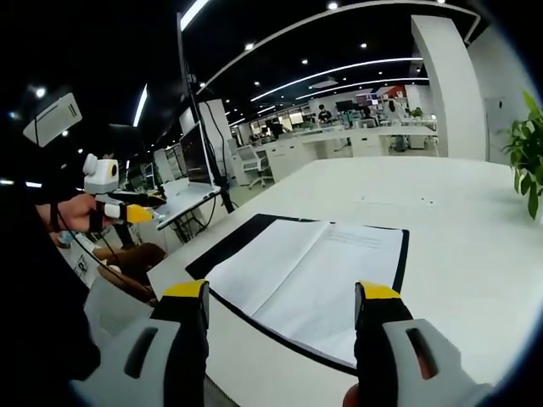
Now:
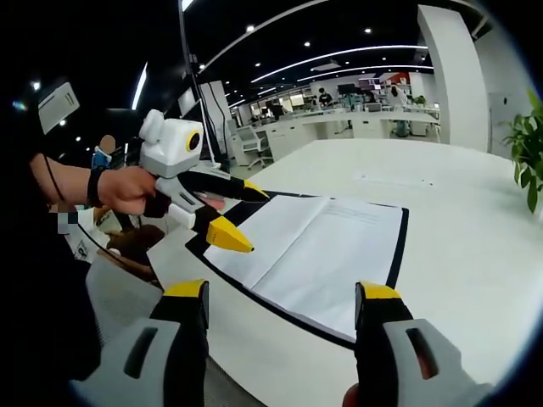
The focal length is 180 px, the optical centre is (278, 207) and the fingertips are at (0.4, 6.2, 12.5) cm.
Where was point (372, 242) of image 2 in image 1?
[372, 266]
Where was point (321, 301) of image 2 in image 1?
[321, 329]
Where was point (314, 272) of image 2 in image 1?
[314, 299]
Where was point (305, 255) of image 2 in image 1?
[304, 283]
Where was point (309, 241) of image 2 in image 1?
[309, 267]
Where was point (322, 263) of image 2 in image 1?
[322, 290]
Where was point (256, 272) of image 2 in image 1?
[256, 300]
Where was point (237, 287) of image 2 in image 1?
[238, 314]
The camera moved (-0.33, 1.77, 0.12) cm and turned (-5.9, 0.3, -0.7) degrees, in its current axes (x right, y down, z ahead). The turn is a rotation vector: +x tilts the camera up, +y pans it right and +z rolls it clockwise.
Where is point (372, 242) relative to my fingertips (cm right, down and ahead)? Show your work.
Match in image 1: (372, 266)
Lens distortion: too large to triangulate
Depth ≈ 28.4 cm
Right of the camera ≈ 16.6 cm
Down from the camera ≈ 6.1 cm
Offset = (right, down, depth) - fingertips = (16.6, 6.1, 28.4) - (0.4, 6.2, 12.5) = (16.2, -0.1, 15.9) cm
Is that point where the fingertips would close? no
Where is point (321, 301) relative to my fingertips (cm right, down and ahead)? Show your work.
Match in image 1: (321, 329)
Lens distortion: too large to triangulate
Depth ≈ 21.6 cm
Right of the camera ≈ 5.9 cm
Down from the camera ≈ 12.7 cm
Offset = (right, down, depth) - fingertips = (5.9, 12.7, 21.6) - (0.4, 6.2, 12.5) = (5.5, 6.5, 9.1) cm
Is that point where the fingertips would close? no
